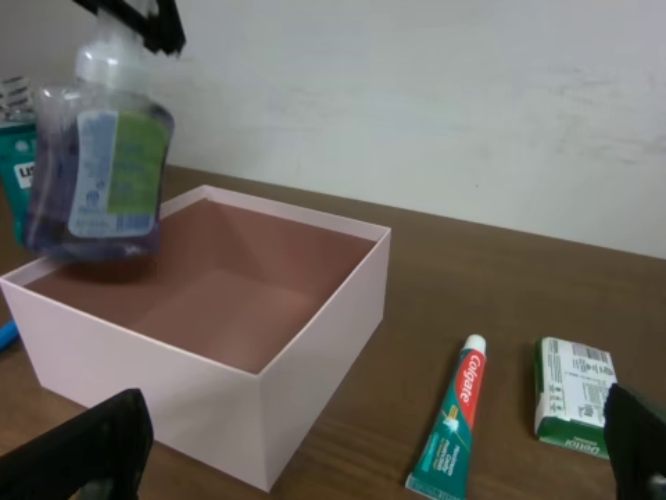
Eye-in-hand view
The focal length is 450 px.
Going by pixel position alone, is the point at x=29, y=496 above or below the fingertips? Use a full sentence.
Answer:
The point at x=29, y=496 appears below the fingertips in the picture.
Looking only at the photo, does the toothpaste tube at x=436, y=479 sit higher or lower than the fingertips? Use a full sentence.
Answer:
In the photo, the toothpaste tube at x=436, y=479 appears lower than the fingertips.
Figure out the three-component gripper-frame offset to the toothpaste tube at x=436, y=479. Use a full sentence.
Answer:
Using the gripper's own axes, the move from the fingertips to the toothpaste tube at x=436, y=479 is 1.6 in to the right, 6.3 in down and 4.4 in forward.
